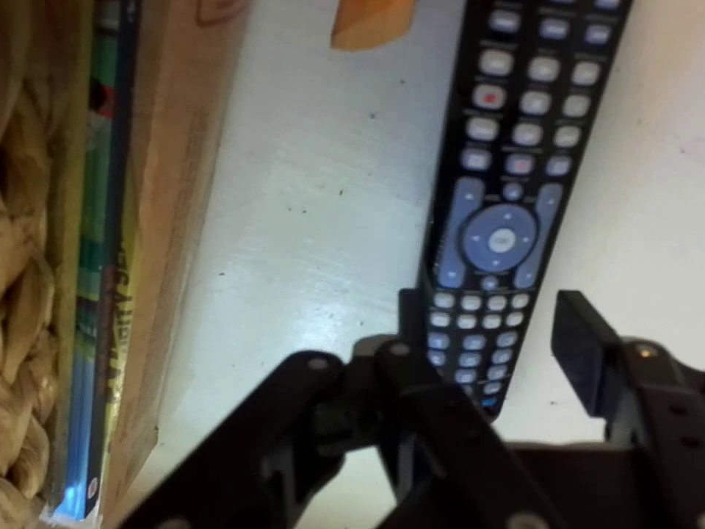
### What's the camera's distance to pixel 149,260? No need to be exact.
It's roughly 18cm from the lens.

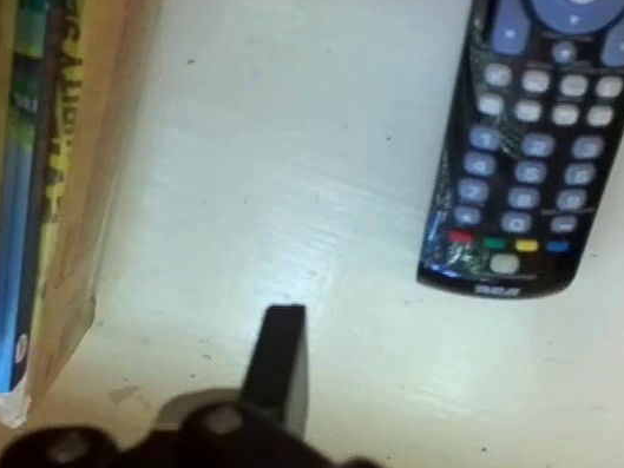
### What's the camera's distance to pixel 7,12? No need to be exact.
It's roughly 19cm from the lens.

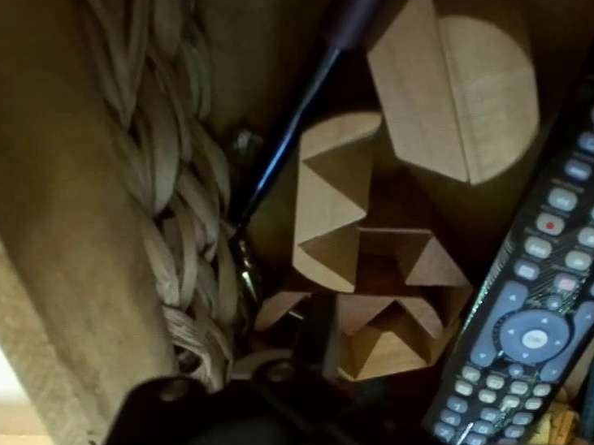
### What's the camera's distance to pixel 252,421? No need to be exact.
It's roughly 11cm from the lens.

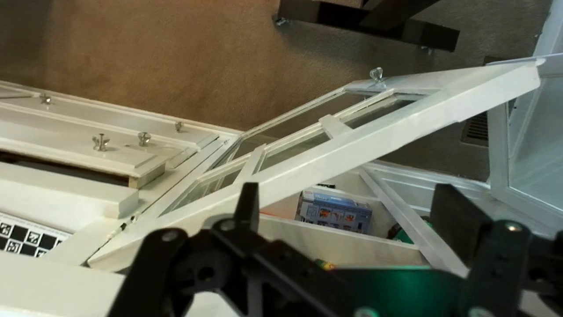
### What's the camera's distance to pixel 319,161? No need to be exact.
It's roughly 32cm from the lens.

